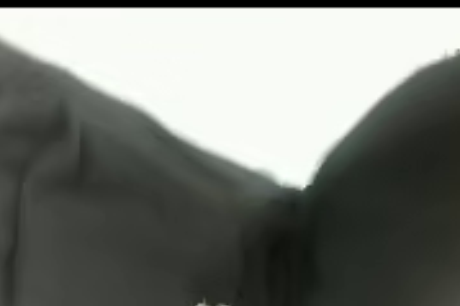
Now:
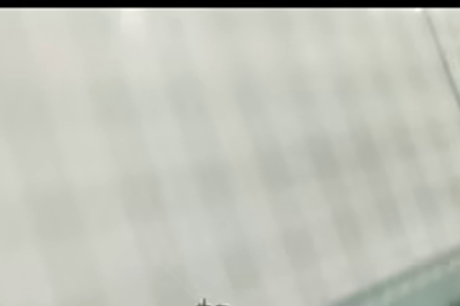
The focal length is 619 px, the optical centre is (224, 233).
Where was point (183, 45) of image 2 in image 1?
out of view
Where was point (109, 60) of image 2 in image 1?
out of view
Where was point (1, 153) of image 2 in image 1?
out of view
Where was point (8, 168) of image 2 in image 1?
out of view
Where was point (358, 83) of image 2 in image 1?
out of view
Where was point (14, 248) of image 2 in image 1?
out of view
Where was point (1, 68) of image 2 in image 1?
out of view
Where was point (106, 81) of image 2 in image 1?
out of view
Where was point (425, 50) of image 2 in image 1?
out of view
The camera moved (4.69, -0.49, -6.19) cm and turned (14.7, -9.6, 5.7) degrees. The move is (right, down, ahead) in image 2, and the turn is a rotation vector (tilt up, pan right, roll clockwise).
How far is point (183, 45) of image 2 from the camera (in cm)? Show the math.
In image 1: out of view, so can't triangulate
Estimated depth ~ 56.6 cm
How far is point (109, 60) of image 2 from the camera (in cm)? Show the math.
In image 1: out of view, so can't triangulate
Estimated depth ~ 51.2 cm
